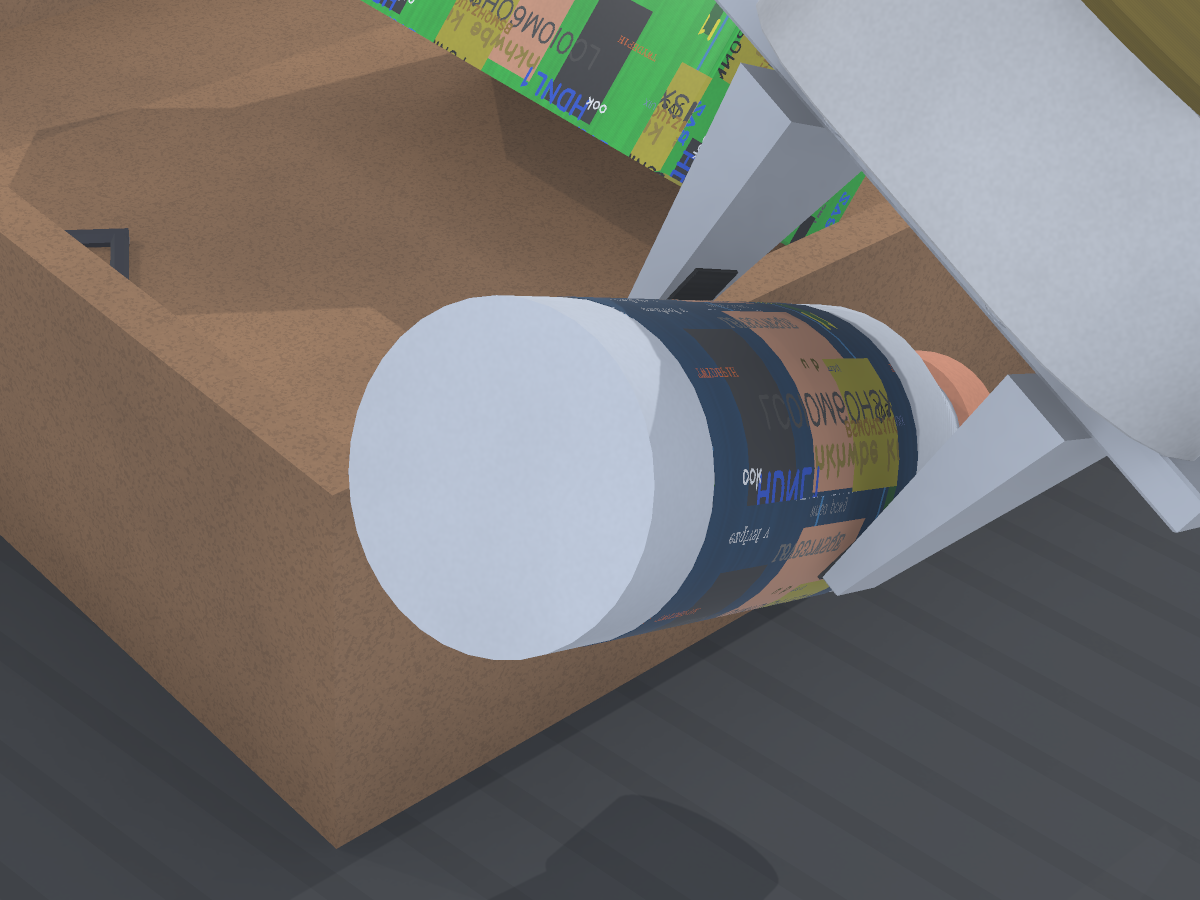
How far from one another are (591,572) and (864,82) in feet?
0.245

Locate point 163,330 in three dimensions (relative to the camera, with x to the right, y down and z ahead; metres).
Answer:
(-0.071, -0.020, 0.379)

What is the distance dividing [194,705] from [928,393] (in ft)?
0.486

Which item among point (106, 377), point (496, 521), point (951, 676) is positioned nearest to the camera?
point (496, 521)

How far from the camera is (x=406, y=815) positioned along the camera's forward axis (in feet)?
1.305

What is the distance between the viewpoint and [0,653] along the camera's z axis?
1.394ft

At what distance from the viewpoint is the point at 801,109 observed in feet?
1.055

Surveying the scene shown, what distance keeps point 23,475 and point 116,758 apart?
0.200 ft

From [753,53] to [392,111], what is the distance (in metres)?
0.134

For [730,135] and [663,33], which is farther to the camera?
[663,33]

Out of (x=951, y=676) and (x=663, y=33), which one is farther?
(x=663, y=33)

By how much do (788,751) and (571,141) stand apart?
22.0 centimetres

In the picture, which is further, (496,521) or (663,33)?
(663,33)

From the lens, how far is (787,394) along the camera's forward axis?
1.005 feet

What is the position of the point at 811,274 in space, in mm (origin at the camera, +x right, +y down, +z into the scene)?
(37, -31, 406)

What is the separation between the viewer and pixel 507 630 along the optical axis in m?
0.283

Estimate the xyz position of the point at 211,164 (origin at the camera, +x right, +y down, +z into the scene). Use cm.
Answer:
(-9.5, -7.0, 56.7)

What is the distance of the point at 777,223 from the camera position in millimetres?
341

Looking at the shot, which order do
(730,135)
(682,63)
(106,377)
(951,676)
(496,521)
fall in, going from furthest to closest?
(682,63) > (951,676) > (106,377) > (730,135) > (496,521)

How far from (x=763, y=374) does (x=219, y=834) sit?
14.4cm

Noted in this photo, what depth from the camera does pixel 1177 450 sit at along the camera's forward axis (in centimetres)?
29.9

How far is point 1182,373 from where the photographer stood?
28.9cm

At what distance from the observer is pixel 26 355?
0.411m
